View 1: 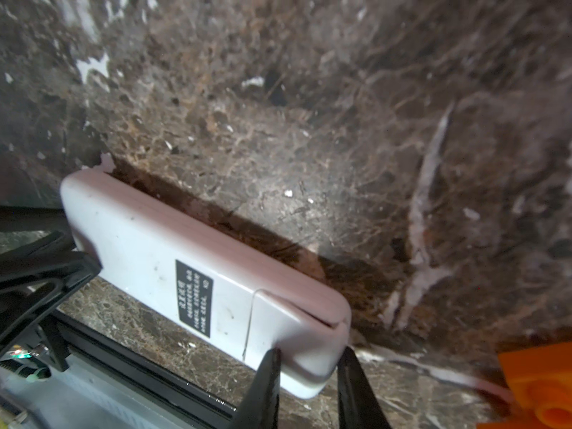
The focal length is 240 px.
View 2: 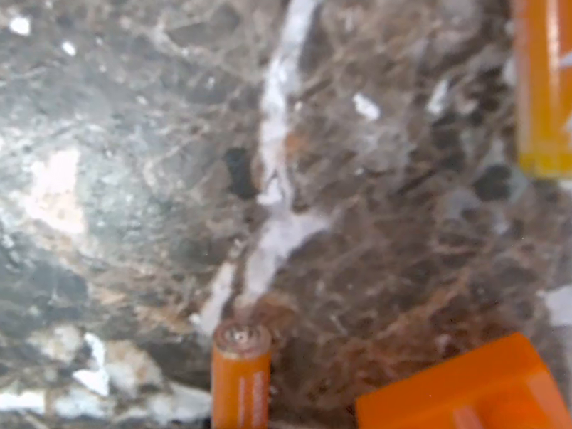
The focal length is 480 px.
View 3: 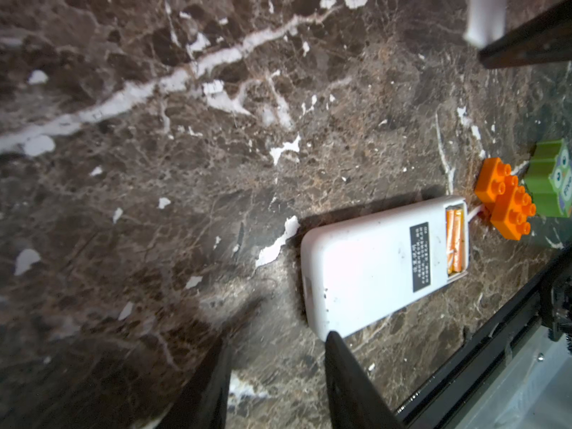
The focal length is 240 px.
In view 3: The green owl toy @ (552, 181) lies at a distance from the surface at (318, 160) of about 26 centimeters.
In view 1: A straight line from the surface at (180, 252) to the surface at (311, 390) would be 7 centimeters long.
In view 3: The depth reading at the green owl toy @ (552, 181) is 24 centimeters.
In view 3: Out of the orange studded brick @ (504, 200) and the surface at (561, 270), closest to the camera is the orange studded brick @ (504, 200).
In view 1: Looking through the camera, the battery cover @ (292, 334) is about 8 centimeters away.
